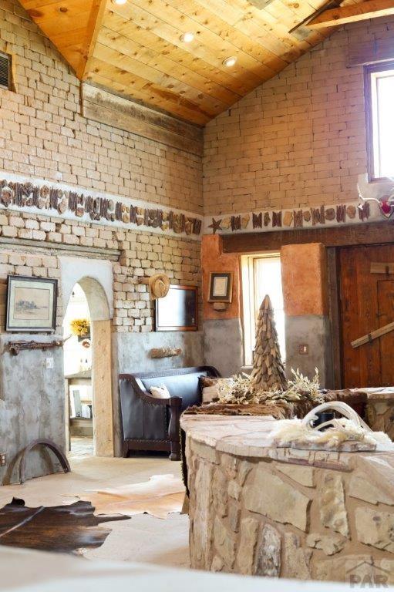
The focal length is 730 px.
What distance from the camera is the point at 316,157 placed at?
401 inches

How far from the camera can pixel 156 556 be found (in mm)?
4793

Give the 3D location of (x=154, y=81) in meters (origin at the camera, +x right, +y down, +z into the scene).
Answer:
(-0.55, -2.77, 9.40)

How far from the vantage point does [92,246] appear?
28.5 ft

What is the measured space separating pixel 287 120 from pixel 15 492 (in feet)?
20.7

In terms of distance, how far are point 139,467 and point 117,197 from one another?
10.9 ft

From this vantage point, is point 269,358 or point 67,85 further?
point 67,85

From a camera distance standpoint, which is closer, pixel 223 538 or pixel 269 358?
pixel 223 538

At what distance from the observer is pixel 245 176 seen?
1064cm

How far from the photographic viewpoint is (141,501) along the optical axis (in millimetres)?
6473

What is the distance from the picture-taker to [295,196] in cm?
1029

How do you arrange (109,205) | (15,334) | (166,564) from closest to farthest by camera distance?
1. (166,564)
2. (15,334)
3. (109,205)

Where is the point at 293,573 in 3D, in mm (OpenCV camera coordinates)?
(390, 1125, 2949)

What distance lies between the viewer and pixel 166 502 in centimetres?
640

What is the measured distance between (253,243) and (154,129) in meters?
2.14

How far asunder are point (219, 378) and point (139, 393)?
1.62m

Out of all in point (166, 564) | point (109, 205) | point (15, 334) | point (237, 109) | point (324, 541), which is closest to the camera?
point (324, 541)

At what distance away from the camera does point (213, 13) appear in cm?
864

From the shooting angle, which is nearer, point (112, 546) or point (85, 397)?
point (112, 546)

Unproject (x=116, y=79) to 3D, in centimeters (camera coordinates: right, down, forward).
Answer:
(-99, -267, 898)

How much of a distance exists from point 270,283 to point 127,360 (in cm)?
271

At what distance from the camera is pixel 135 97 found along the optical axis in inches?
374

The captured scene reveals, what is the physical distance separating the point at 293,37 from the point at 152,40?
226cm
